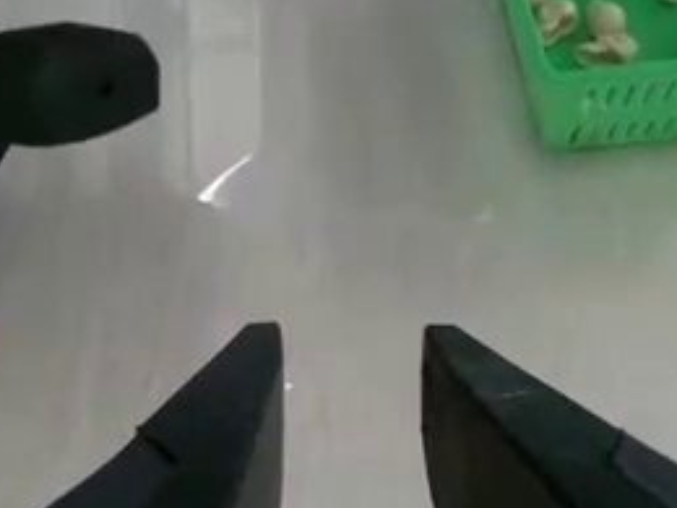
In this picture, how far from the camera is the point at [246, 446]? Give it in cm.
7.3 cm
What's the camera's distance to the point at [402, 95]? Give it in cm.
36.4 cm
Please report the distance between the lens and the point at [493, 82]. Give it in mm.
364 mm
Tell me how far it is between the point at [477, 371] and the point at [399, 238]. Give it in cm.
23.3 cm
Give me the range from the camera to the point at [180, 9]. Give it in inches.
15.8 in
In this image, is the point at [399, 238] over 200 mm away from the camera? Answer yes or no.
yes
